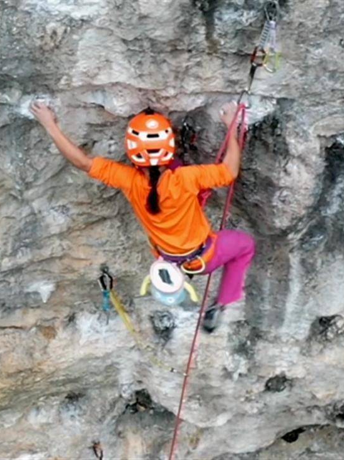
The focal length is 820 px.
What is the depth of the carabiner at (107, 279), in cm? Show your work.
Edge pixels: (101, 266), (110, 291)
Physical size ≈ 14.5 cm
Apparent size = √((110 - 101)² + (291 - 266)²) = 27 px
Depth = focal length · physical size / apparent size = 820 · 14.5 / 27 = 440.4 cm
